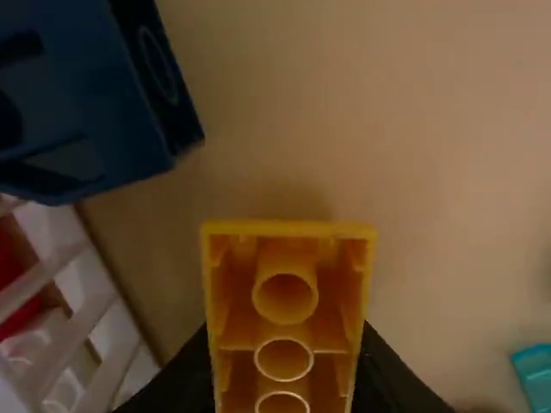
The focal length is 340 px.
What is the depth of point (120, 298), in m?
0.091
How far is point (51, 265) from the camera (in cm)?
7.5
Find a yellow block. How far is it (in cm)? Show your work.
Position in the image: (284, 328)
Edges: (207, 316), (364, 316)
Size in pixels = 364 − 207 = 157 px
Physical size ≈ 3.1 cm
Distance from the camera = focal length × physical size ÷ size in pixels = 340 × 3.1 ÷ 157 = 6.7 cm
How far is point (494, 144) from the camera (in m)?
0.075
